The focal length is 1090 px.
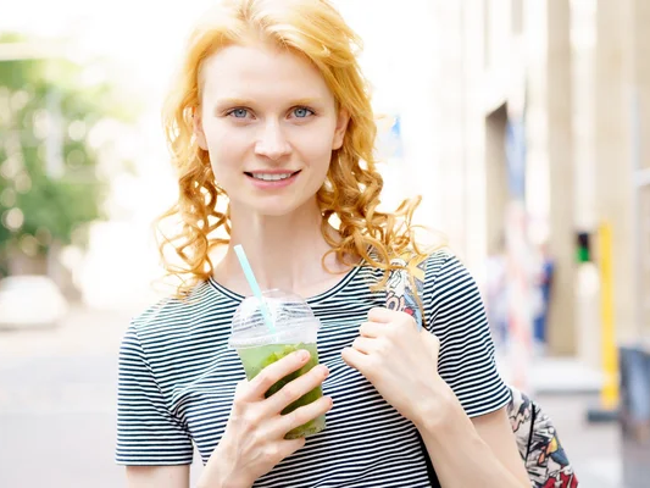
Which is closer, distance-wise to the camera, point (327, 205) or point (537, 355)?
point (327, 205)

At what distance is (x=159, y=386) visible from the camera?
2.00 metres

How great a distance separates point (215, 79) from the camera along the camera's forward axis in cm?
194

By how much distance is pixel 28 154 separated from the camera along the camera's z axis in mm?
43091

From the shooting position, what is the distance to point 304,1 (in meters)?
1.94

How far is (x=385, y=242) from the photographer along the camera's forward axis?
6.82 ft

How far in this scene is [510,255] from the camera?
1019cm

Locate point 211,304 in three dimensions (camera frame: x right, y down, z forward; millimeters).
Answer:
(-212, 113, 2042)

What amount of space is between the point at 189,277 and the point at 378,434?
50 cm

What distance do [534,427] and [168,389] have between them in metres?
0.69

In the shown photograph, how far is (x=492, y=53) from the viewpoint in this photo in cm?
1901

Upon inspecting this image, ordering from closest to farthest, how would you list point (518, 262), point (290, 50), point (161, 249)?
point (290, 50)
point (161, 249)
point (518, 262)

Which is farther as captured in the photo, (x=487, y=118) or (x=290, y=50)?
(x=487, y=118)

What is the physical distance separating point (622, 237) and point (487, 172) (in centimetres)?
720

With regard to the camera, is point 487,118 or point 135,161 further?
point 135,161

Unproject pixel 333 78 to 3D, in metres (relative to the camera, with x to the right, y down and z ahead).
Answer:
(0.01, -0.29, 1.92)

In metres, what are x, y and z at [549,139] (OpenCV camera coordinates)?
(3.40, -1.58, 16.60)

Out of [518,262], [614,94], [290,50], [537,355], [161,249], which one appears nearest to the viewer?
[290,50]

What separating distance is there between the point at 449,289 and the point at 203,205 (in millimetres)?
588

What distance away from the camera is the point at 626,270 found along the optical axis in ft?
40.7

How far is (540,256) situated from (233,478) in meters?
15.6

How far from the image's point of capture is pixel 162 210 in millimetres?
2322

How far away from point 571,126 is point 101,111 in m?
29.4
